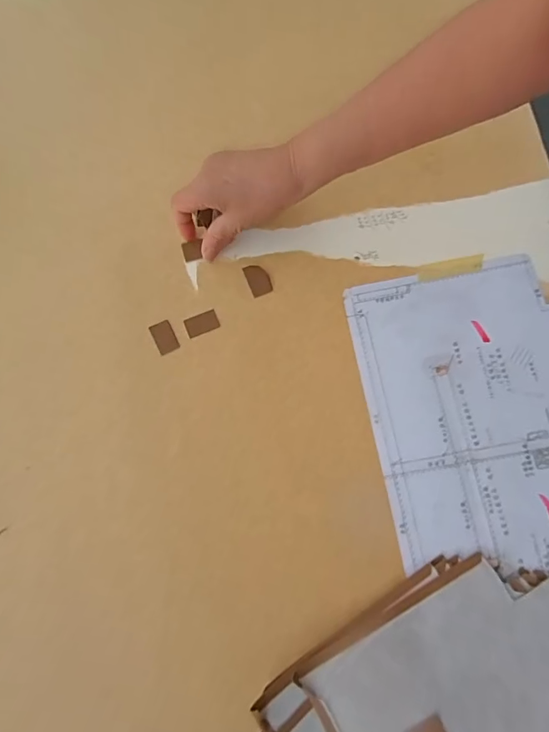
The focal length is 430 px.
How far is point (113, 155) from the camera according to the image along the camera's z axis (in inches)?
18.31

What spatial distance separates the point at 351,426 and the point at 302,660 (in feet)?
0.653

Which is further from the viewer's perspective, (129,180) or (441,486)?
(129,180)

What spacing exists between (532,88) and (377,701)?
472 mm

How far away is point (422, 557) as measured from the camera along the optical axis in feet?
1.249

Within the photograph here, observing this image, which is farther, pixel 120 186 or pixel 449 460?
pixel 120 186

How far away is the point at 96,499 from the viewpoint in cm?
39.6

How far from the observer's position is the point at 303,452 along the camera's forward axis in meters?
0.408

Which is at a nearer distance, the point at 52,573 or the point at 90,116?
the point at 52,573

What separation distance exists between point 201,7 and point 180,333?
384 mm

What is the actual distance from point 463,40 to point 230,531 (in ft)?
1.378

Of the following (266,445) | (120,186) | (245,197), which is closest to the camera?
(245,197)

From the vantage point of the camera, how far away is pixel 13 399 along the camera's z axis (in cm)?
40.9

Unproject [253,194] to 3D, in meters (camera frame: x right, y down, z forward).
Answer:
(-0.019, -0.146, 0.364)

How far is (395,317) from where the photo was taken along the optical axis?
42.7 cm

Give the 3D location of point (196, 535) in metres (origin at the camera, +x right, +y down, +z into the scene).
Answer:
(-0.071, 0.152, 0.390)

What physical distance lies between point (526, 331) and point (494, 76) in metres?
0.226

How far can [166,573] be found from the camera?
0.383m

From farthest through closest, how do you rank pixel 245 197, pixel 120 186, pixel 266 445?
pixel 120 186, pixel 266 445, pixel 245 197

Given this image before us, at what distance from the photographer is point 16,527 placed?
1.271ft

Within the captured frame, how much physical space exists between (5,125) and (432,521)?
0.605 metres

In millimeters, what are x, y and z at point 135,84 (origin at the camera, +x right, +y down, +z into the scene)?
(-157, -317, 478)

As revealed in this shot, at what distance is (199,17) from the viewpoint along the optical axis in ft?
1.593
